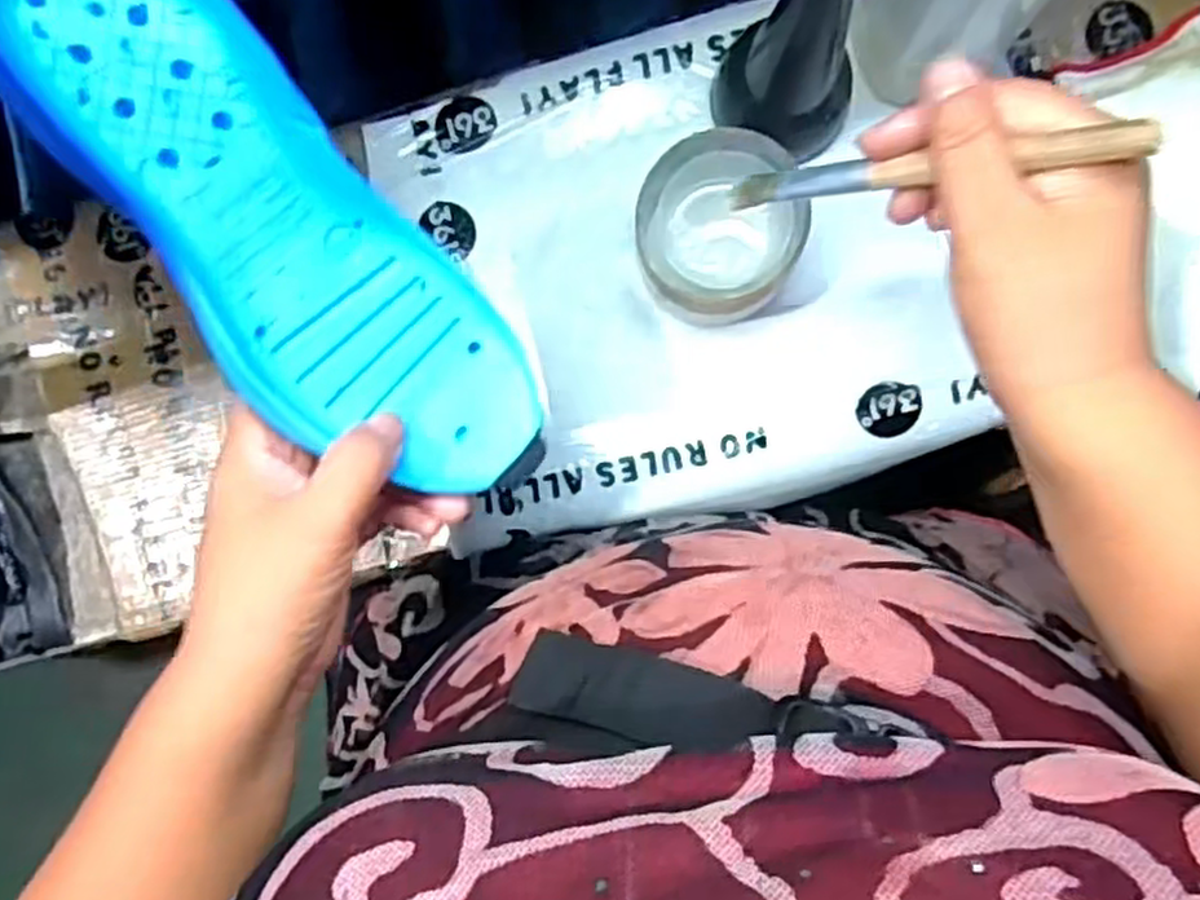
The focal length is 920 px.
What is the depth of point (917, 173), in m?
0.32
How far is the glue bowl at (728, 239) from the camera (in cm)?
46.4
